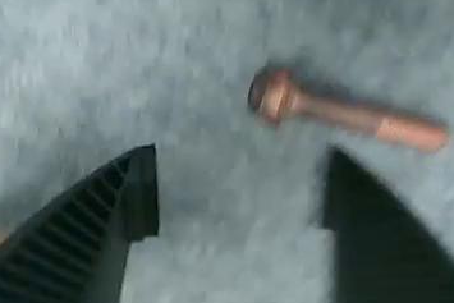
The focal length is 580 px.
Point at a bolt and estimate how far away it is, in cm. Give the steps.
Position in the image: (347, 114)
Endpoints: (249, 87), (434, 151)
Apparent size = sqrt((434 - 249)**2 + (151 - 87)**2) = 196 px
Real size ~ 7.2 cm
Depth = focal length * real size / apparent size = 580 * 7.2 / 196 = 21.3 cm
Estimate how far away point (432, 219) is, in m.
0.23
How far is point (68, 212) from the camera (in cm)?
10.6
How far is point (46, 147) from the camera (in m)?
0.21
